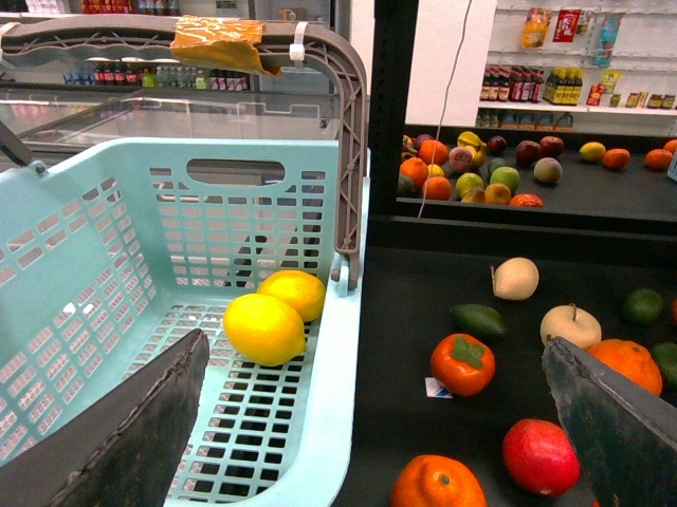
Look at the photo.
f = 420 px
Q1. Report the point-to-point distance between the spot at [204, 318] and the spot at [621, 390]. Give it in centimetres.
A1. about 45 centimeters

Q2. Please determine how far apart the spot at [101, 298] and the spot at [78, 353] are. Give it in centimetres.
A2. about 6 centimeters

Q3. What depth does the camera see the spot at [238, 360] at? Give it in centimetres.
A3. about 42 centimeters

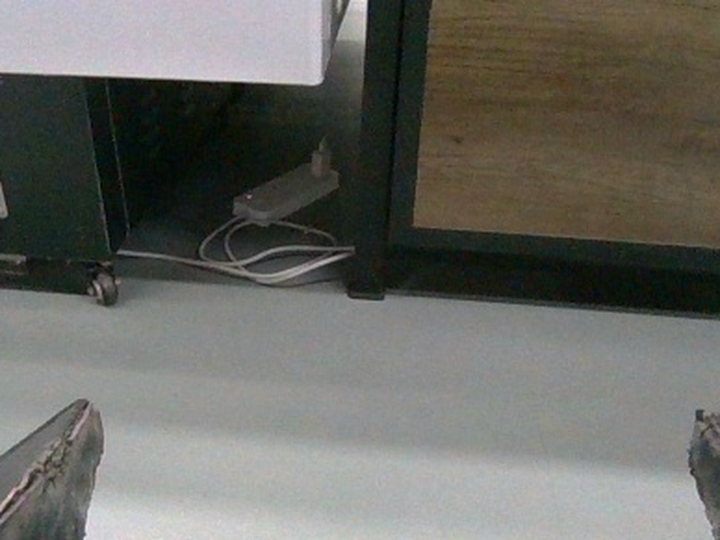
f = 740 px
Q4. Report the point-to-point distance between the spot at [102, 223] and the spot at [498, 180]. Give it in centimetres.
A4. about 53 centimeters

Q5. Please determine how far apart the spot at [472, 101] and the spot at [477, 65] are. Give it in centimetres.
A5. about 4 centimeters

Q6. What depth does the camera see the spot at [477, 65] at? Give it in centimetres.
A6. about 90 centimeters

